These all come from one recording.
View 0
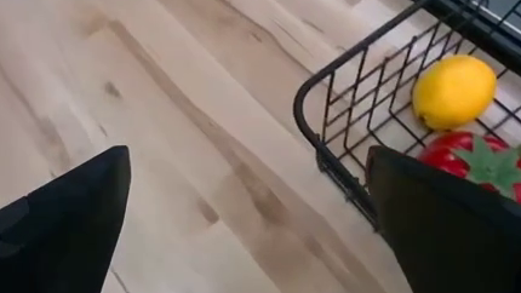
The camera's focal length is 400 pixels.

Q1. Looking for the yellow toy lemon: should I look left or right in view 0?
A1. Right

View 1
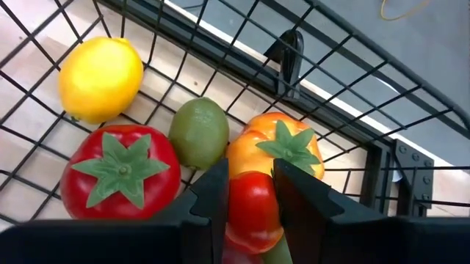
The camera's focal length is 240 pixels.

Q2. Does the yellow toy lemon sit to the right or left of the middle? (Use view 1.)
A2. Left

